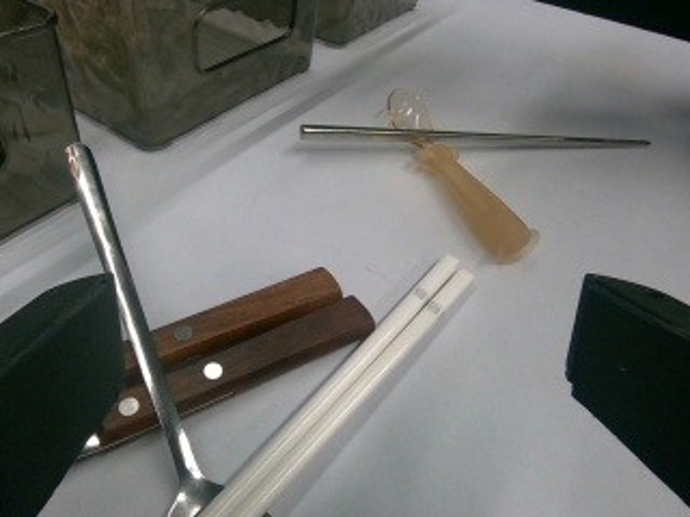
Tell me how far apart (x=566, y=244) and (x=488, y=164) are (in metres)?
0.066

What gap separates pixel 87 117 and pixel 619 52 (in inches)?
18.11

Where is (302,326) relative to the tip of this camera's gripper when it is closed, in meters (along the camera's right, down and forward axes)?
(-0.015, 0.017, 0.050)

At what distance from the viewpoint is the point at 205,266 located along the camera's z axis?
184 mm

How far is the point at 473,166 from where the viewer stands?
27.2 cm

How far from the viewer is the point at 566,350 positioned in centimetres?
18.8

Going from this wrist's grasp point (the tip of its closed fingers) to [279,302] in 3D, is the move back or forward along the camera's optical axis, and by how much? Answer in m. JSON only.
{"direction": "forward", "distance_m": 0.053}

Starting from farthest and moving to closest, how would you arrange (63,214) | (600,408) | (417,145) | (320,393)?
(417,145)
(63,214)
(320,393)
(600,408)

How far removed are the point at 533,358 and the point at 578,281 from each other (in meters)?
0.057

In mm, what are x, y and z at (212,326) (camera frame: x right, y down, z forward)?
(-45, 23, 154)

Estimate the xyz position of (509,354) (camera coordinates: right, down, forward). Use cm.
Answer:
(6.1, 3.6, 18.2)

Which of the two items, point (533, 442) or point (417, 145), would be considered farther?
point (417, 145)

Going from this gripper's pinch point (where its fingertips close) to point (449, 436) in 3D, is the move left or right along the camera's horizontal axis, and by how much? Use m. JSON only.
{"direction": "right", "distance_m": 0.034}

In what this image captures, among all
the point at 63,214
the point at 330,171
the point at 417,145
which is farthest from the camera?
the point at 417,145

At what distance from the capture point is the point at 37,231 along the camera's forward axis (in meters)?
0.181

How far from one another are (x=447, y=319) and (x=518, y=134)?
0.572 ft

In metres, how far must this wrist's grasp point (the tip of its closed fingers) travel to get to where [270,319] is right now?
0.058

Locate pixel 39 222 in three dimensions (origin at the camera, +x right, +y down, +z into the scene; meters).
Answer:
(-0.128, -0.015, 0.184)

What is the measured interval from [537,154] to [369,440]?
0.221m

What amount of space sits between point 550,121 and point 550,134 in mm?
18

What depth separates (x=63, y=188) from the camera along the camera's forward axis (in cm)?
18.6

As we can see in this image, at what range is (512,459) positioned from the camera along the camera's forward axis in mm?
152

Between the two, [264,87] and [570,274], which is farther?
[264,87]

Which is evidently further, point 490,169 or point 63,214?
point 490,169

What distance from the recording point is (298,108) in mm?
285

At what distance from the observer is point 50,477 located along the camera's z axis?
6.1 cm

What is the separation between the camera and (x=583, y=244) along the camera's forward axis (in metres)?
0.239
